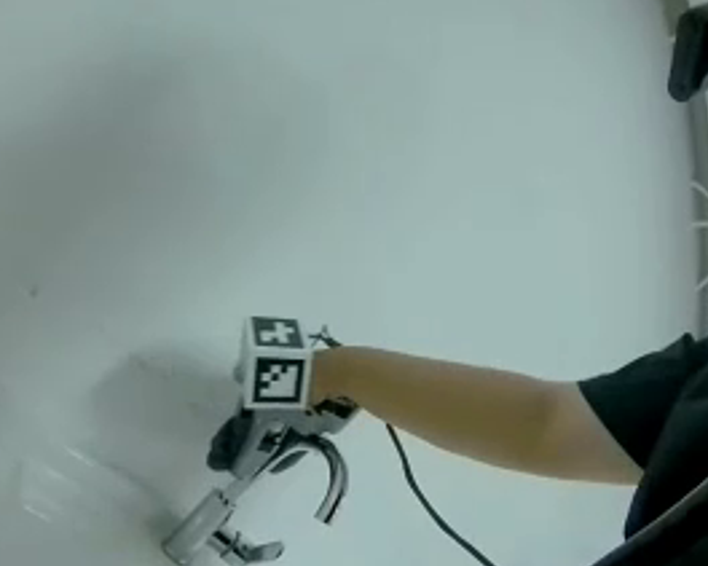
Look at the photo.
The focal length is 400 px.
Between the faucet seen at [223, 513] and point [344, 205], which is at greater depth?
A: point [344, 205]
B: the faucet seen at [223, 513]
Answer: A: point [344, 205]
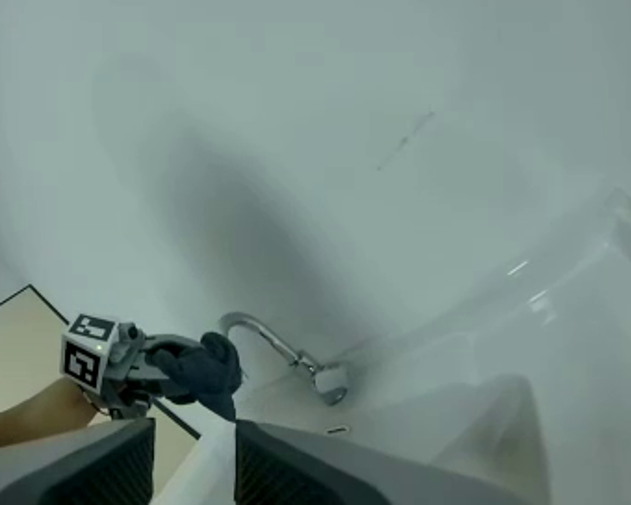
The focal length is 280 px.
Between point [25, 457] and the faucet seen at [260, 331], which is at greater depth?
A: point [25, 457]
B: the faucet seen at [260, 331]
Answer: B: the faucet seen at [260, 331]
